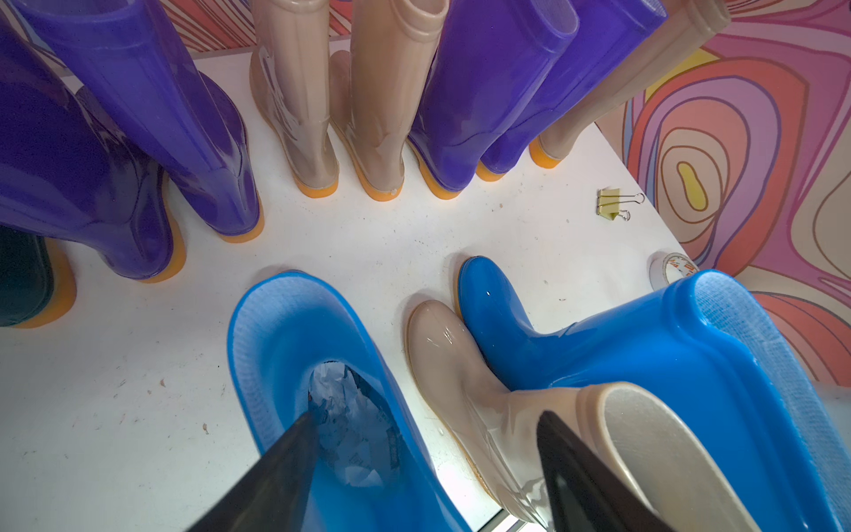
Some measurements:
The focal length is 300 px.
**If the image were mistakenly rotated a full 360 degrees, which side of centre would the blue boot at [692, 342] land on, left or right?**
right

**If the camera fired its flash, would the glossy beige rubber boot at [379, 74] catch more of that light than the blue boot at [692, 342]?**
no

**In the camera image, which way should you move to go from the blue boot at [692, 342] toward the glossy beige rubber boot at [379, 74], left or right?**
left

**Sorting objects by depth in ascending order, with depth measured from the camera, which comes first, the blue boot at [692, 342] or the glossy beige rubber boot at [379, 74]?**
the blue boot

